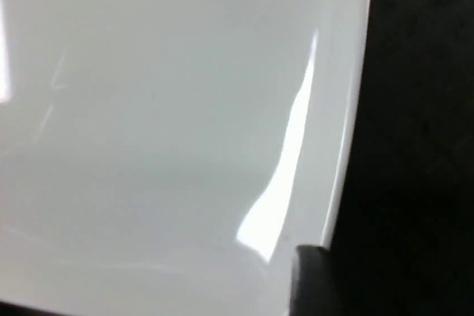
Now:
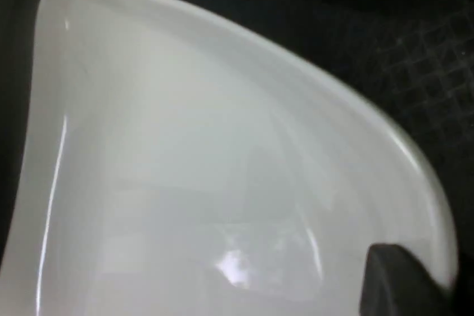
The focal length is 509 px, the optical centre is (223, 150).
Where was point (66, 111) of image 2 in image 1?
out of view
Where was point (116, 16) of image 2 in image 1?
out of view
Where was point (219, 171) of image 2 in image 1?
out of view
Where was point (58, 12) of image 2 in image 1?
out of view
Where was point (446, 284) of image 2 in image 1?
on the gripper
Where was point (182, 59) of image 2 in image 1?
out of view
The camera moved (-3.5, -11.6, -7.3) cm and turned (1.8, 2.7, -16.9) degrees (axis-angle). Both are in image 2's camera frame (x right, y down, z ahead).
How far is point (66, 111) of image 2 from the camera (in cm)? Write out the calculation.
In image 1: out of view, so can't triangulate
Depth ≈ 29.1 cm
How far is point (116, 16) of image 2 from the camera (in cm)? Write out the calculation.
In image 1: out of view, so can't triangulate
Depth ≈ 27.4 cm
